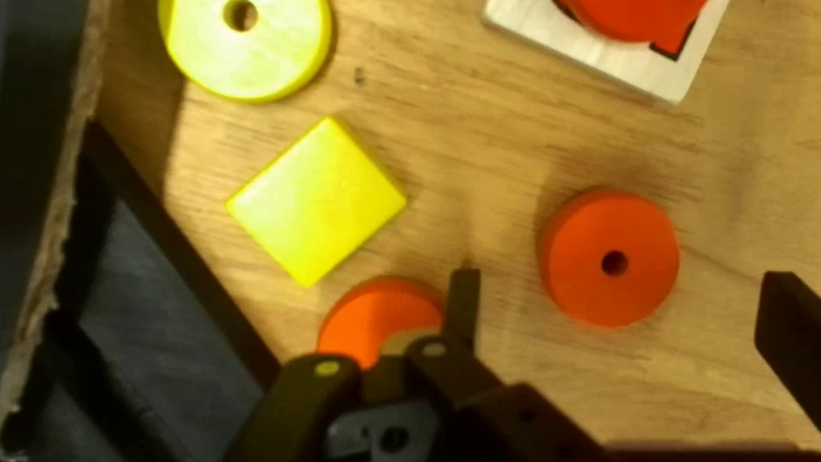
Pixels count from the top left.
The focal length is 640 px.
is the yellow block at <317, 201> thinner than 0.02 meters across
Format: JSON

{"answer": false}

